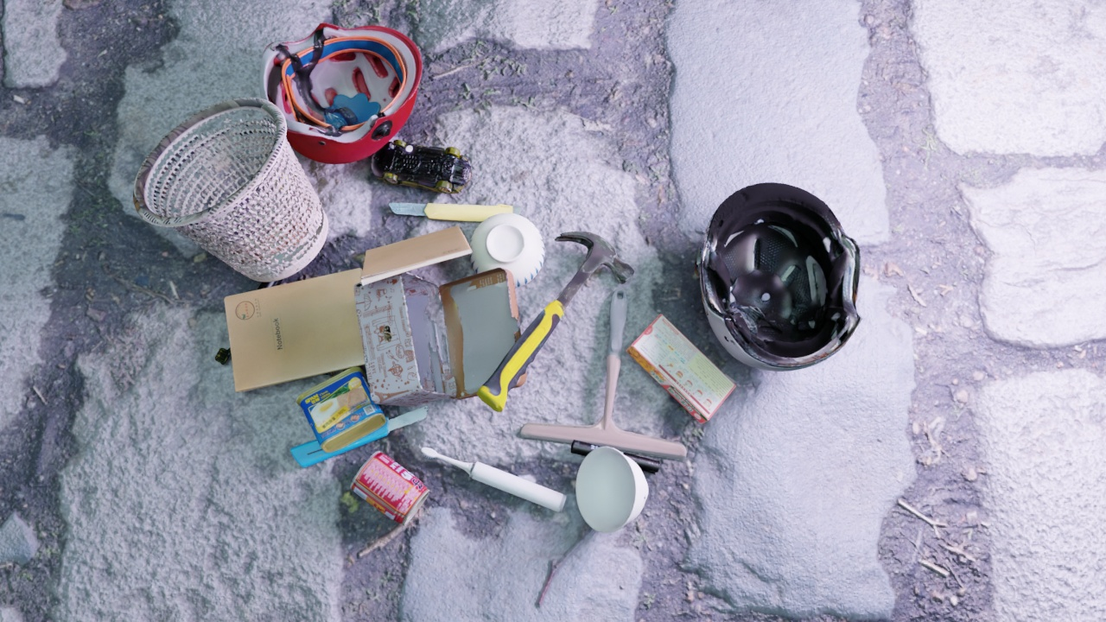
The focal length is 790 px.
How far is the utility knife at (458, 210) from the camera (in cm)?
123.6
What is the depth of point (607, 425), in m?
1.161
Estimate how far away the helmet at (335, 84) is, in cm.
120.7
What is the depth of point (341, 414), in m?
1.103
